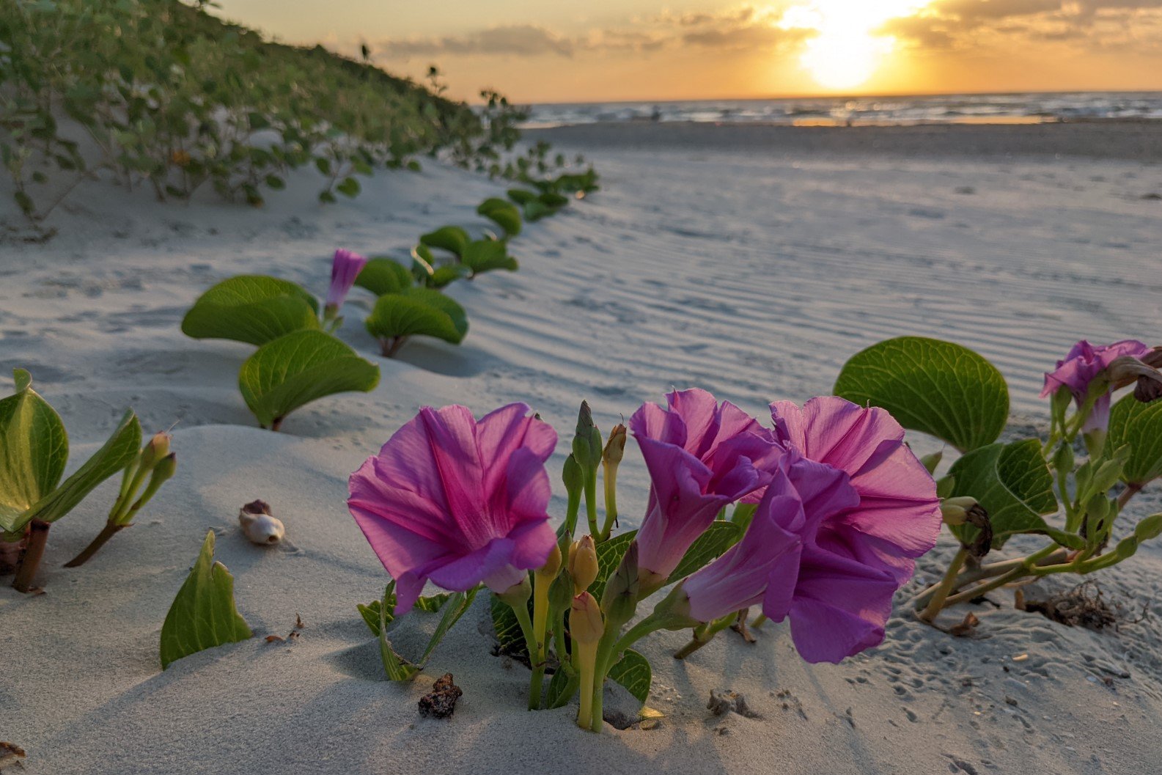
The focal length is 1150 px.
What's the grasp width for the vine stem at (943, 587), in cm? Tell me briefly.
The width of the vine stem at (943, 587) is 0.4cm.
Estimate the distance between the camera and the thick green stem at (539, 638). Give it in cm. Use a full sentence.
In camera coordinates, the thick green stem at (539, 638) has a depth of 28.2cm.
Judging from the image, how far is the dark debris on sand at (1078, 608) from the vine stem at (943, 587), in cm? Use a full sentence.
The distance of the dark debris on sand at (1078, 608) from the vine stem at (943, 587) is about 5.6cm.
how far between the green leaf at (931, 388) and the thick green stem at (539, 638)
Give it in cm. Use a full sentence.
The real-world distance between the green leaf at (931, 388) and the thick green stem at (539, 638) is approximately 20.1cm.
